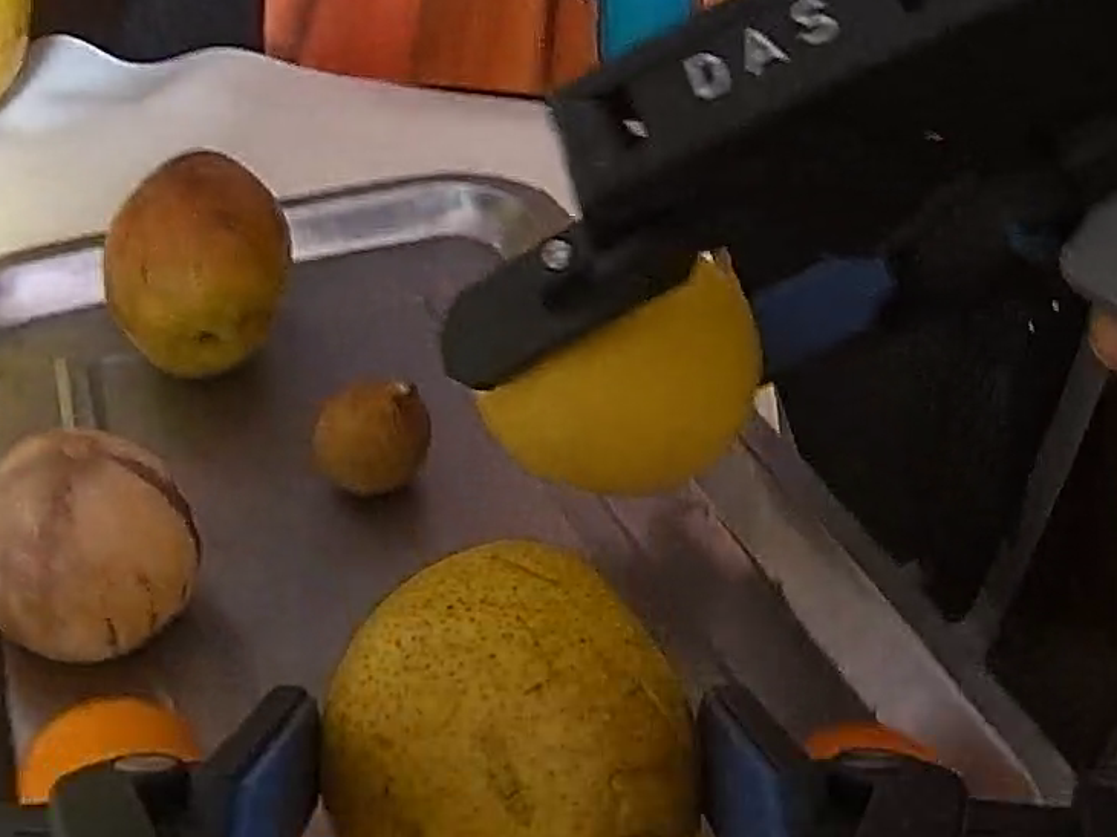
Comparing the brownish-yellow fruit at x=202, y=242 with the small round brown fruit at x=372, y=429, which is smaller in real life? the small round brown fruit
Which way across the photo must the brownish-yellow fruit at x=202, y=242 be dragged so that it reaches the tray at x=738, y=574? Answer right or left. right
left or right: which way does the tray at x=738, y=574 go to reach the small round brown fruit at x=372, y=429? left
In image coordinates, must the brownish-yellow fruit at x=202, y=242 move up or down to reach the small round brown fruit at x=372, y=429? down
Which way in the image, up or down, should the robot move the small round brown fruit at x=372, y=429 to put it at the tray at x=738, y=574? down
